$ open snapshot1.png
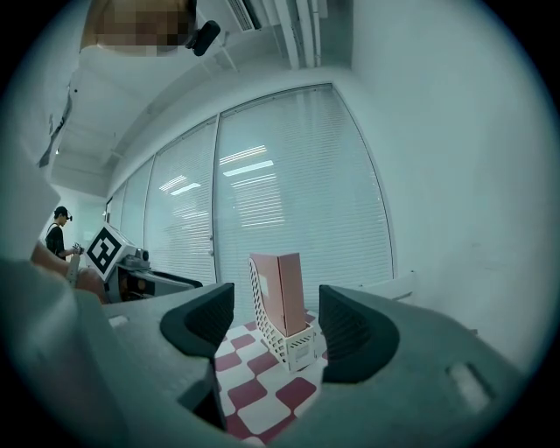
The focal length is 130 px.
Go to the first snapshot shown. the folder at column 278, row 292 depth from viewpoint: 0.28 metres
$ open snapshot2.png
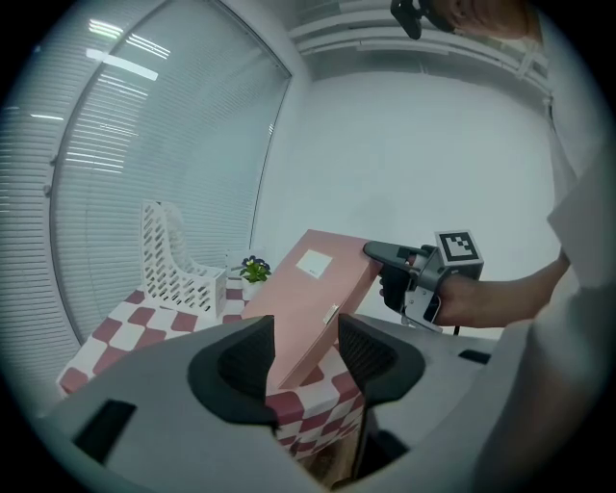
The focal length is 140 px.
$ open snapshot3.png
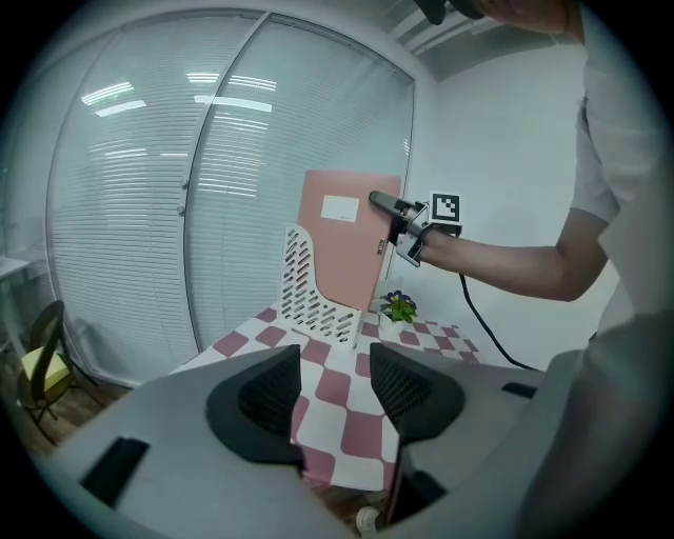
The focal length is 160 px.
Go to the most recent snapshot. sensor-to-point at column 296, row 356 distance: 0.09 metres
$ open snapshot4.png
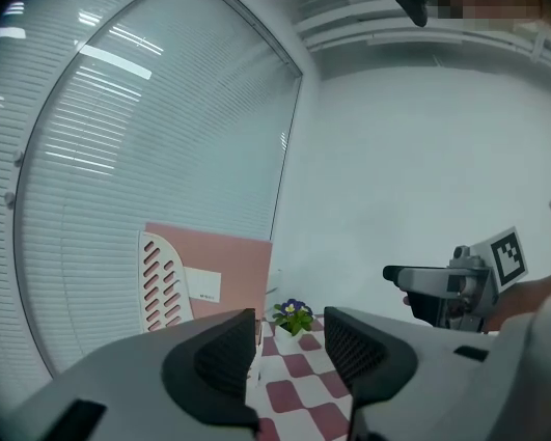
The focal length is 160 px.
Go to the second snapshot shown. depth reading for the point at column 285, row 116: 0.93 metres
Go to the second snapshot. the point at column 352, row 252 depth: 0.27 metres
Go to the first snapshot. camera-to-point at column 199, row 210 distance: 0.91 metres
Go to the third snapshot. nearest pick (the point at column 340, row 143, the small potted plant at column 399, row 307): the small potted plant at column 399, row 307
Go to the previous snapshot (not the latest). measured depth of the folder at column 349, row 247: 0.37 metres
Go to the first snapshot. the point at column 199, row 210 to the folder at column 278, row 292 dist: 0.90 metres
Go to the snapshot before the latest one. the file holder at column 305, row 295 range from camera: 0.43 metres
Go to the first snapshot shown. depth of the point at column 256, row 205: 0.81 metres
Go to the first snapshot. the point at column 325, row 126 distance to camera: 0.76 metres
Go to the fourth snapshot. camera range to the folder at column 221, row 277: 0.25 metres
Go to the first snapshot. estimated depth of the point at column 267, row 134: 0.87 metres
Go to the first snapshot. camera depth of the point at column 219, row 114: 0.99 metres
